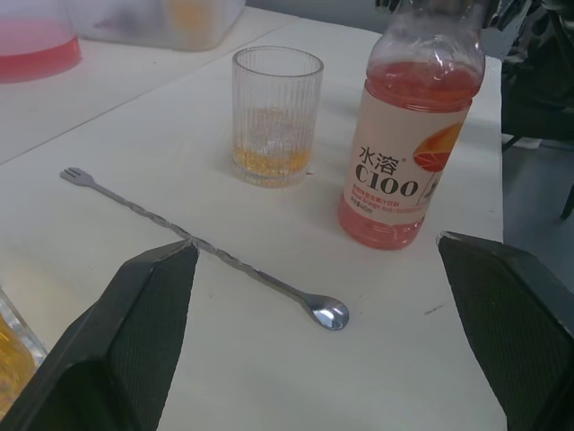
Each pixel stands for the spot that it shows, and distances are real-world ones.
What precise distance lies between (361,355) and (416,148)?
0.122m

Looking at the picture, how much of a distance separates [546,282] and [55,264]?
0.247m

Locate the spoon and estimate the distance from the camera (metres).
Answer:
(224, 255), 0.237 metres

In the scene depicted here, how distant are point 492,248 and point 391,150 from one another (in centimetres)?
14.6

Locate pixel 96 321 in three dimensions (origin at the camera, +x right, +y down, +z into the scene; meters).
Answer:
(-0.033, 0.019, 0.062)

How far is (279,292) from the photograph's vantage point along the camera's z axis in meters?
0.218

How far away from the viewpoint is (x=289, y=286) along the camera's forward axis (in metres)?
0.222

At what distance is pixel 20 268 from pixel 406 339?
233 millimetres

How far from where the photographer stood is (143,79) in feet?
1.444

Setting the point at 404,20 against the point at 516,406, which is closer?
the point at 516,406

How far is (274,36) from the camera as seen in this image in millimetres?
622

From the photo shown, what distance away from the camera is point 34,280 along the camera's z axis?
20.9 centimetres

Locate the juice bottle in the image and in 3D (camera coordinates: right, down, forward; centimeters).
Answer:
[409, 147], at (7.4, -3.9, 21.2)

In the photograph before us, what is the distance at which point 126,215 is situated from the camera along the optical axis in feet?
0.845

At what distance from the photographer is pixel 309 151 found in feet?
0.987

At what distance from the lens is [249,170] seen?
0.293 meters

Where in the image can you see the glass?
(275,115)

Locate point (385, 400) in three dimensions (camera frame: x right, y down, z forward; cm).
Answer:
(4.9, 9.1, 17.2)

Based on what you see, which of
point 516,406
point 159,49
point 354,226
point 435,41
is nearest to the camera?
point 516,406

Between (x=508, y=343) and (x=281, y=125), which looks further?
(x=281, y=125)
